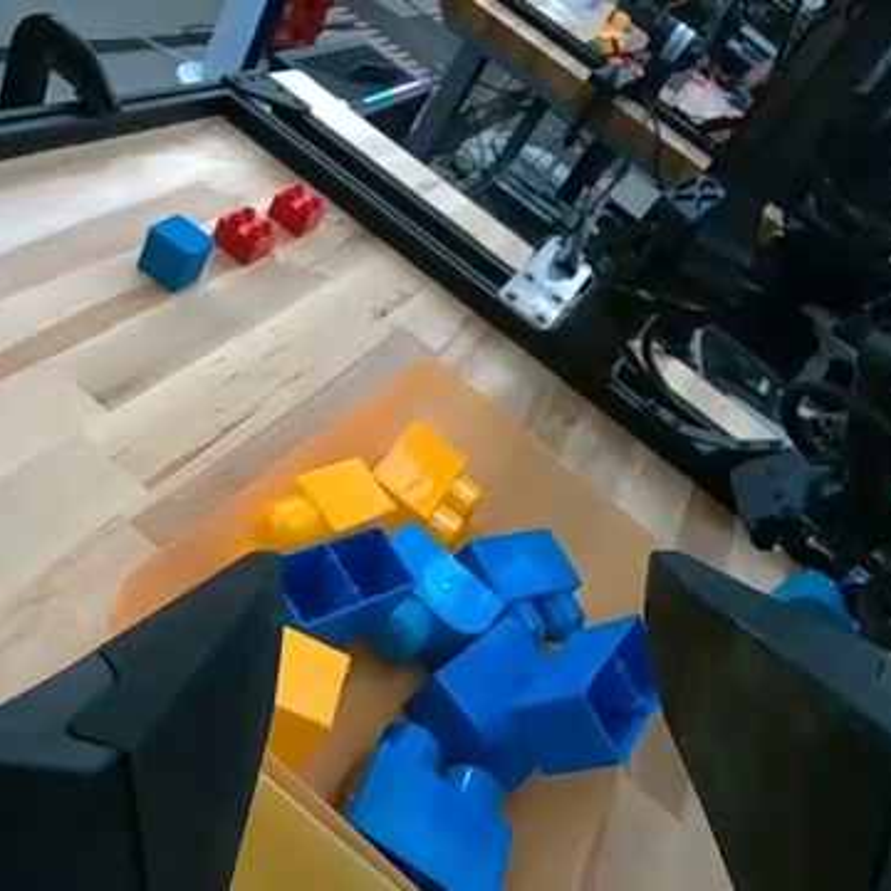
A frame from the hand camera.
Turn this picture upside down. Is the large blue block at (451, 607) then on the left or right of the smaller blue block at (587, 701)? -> right
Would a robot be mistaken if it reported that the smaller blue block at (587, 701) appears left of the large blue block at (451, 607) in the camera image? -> yes
